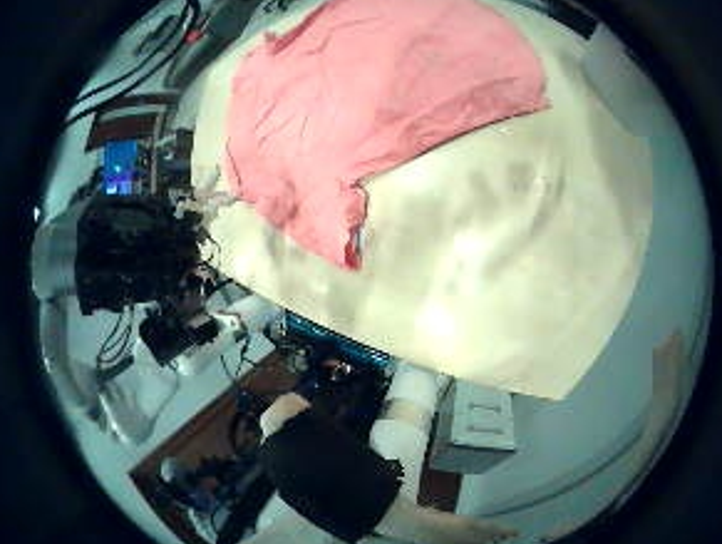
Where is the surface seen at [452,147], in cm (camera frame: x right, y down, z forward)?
(11.7, -16.1, 19.7)

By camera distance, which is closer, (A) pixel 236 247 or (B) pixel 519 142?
(B) pixel 519 142

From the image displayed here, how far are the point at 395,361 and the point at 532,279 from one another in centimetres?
32.1

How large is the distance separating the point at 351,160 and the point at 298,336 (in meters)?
0.50

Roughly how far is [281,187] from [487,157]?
1.124ft

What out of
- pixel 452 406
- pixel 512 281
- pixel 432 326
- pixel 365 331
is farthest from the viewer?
pixel 452 406

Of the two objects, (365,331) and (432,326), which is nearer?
(432,326)

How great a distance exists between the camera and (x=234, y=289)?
2.03 meters

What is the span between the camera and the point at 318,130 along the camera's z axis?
25.4cm

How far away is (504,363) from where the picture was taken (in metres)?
0.26

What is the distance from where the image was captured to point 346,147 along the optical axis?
9.78 inches

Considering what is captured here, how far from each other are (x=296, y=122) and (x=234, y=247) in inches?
14.67

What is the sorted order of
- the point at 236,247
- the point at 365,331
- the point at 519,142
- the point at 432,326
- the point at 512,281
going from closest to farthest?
the point at 519,142 < the point at 512,281 < the point at 432,326 < the point at 365,331 < the point at 236,247

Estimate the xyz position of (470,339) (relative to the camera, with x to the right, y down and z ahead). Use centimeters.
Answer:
(18.1, 11.2, 27.2)

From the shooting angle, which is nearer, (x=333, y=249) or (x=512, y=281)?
(x=512, y=281)

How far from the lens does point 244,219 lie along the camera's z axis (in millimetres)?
413

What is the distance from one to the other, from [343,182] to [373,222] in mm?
76

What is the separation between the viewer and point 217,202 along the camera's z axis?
18.6 cm

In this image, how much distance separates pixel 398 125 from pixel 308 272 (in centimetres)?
29.8

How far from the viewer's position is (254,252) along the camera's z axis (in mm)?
433

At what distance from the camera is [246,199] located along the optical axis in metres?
0.35

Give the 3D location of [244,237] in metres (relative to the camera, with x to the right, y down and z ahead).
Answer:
(-0.301, -0.089, 0.433)

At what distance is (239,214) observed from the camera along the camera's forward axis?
16.40 inches
